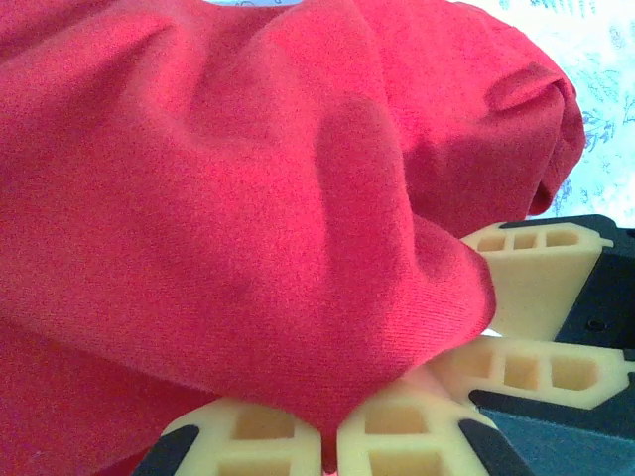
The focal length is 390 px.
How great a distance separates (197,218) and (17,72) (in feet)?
0.262

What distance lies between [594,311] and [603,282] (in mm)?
13

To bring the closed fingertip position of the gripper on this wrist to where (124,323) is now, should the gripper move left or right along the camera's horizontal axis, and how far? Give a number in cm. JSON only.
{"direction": "left", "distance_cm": 4.5}

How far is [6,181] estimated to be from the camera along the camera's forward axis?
0.106 metres

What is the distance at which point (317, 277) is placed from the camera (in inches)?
3.34

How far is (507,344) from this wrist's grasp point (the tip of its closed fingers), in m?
0.050

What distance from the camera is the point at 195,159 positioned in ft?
0.325

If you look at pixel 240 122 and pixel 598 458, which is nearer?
pixel 598 458

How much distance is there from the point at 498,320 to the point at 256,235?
11.1 centimetres

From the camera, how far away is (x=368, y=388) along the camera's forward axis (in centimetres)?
7.2

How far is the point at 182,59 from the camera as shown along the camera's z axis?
13.3cm

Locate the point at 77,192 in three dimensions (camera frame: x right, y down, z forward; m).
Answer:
(-0.066, -0.012, 0.103)

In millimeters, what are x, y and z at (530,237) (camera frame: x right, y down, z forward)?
(78, 0, 143)

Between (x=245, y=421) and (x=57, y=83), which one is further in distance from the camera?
(x=57, y=83)

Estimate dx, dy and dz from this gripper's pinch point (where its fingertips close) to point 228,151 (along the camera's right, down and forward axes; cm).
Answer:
(-2.7, -5.8, 1.0)

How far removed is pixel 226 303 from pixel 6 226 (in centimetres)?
6.7

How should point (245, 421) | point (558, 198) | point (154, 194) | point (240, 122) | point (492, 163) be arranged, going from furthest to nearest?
point (558, 198), point (492, 163), point (240, 122), point (154, 194), point (245, 421)

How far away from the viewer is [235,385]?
7.6cm

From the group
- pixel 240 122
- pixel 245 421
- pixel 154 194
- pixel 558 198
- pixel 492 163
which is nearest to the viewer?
pixel 245 421

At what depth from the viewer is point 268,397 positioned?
0.072 metres

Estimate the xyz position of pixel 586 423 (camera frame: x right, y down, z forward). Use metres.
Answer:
(0.057, 0.040, 0.082)

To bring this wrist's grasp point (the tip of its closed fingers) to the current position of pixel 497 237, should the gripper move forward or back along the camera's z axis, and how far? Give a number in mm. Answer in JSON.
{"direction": "forward", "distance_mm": 55}

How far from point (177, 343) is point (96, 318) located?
22 mm

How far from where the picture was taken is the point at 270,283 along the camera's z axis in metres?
0.082

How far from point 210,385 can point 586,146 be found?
0.387 metres

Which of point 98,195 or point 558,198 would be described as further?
point 558,198

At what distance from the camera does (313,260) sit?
0.088 m
